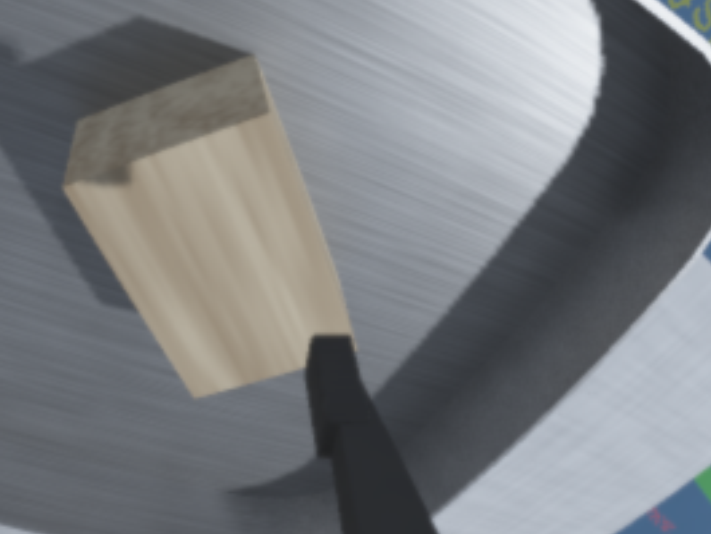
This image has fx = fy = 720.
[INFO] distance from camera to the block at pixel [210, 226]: 15.1 centimeters
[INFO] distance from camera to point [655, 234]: 19.9 centimeters
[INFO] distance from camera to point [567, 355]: 21.7 centimeters
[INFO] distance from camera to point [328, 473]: 27.5 centimeters
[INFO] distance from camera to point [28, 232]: 17.5 centimeters
